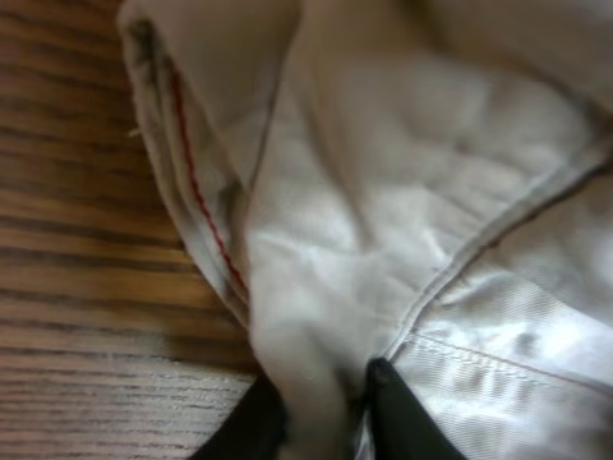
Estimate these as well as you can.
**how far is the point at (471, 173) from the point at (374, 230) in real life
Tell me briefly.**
The Euclidean distance from the point at (374, 230) to the point at (471, 173) measures 2.6 cm.

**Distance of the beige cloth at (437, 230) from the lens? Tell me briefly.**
The z-distance from the camera to the beige cloth at (437, 230) is 9.5 cm.

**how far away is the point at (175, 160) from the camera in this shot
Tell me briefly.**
The point at (175, 160) is at a depth of 8.4 cm.

